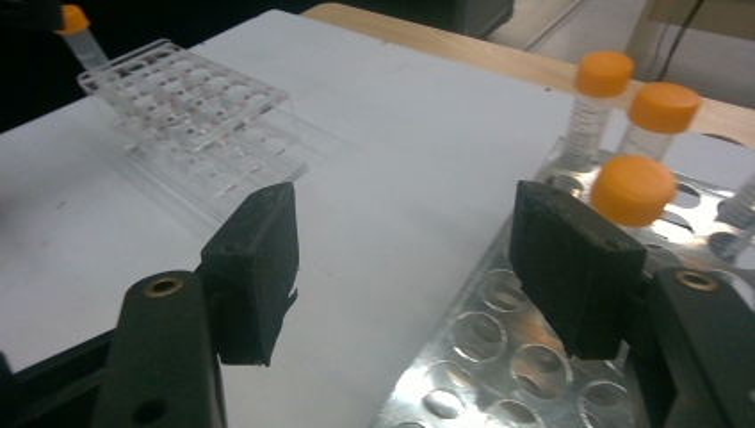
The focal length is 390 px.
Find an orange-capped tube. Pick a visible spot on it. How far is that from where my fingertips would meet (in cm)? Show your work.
Where the fingertips would meet: at (407, 236), depth ~ 11.2 cm
Orange-capped tube: at (604, 72), depth ~ 16.0 cm
Ahead = object depth - fingertip depth = 16.0 - 11.2 = 4.8 cm
Right of the fingertips ~ 8.6 cm
Down from the fingertips ~ -6.5 cm
Total distance = sqrt(ahead**2 + right**2 + down**2) = sqrt(4.8**2 + 8.6**2 + (-6.5)**2) = 11.8 cm
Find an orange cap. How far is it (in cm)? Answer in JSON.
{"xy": [633, 191], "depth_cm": 11.0}
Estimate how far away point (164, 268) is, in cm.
26.2
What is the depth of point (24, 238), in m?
0.287
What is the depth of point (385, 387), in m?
0.203
